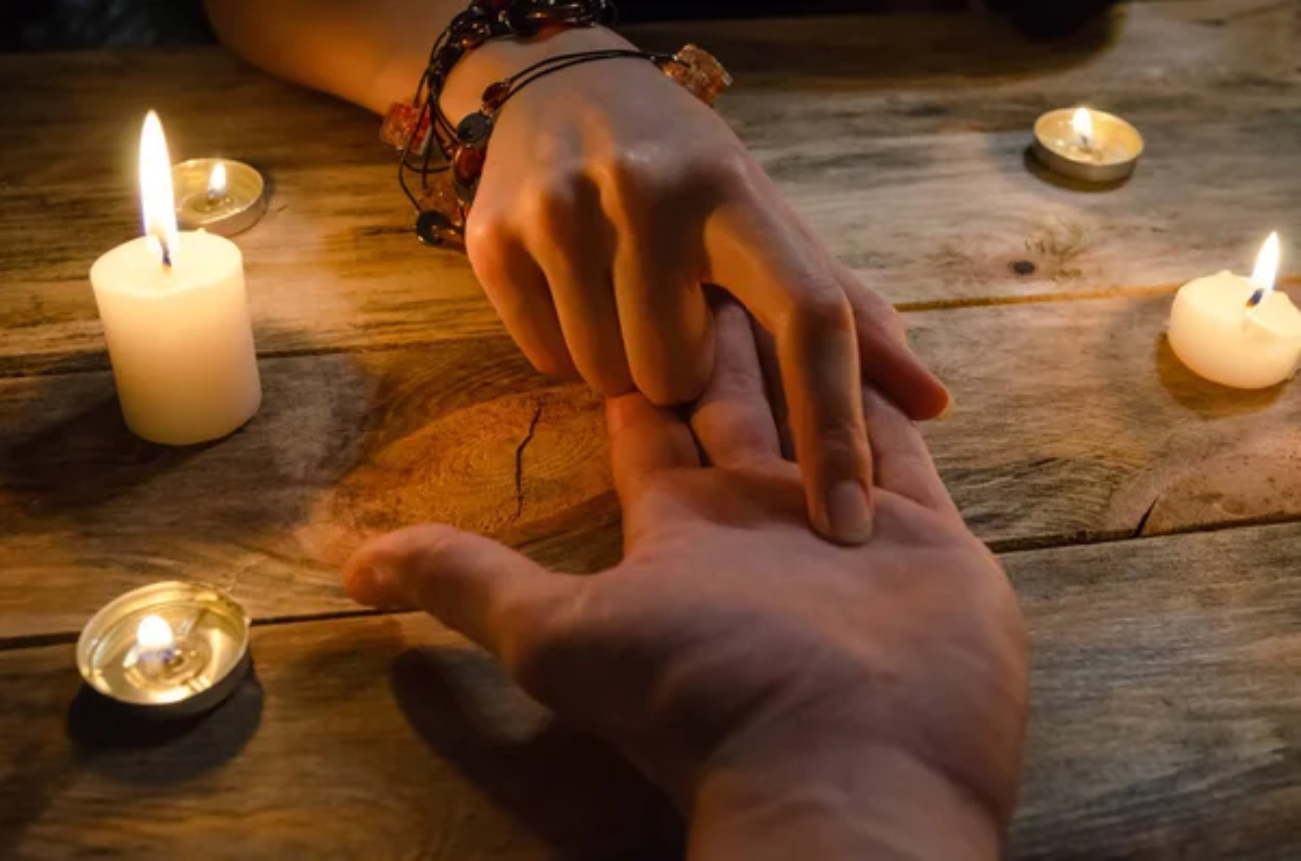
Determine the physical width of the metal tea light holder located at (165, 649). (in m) roughly 0.04m
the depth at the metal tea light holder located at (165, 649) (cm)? 43cm or so.
